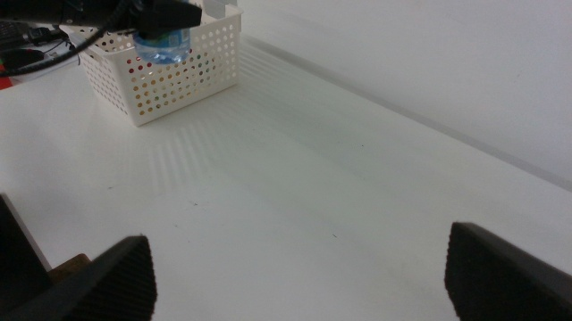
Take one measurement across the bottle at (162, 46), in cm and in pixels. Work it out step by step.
True size ~ 6.7 cm
Edge pixels: (136, 49), (189, 45)
Apparent size = sqrt((189 - 136)**2 + (49 - 45)**2) = 53 px
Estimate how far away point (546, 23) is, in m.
0.554
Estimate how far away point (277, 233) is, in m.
0.516
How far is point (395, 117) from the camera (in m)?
0.727
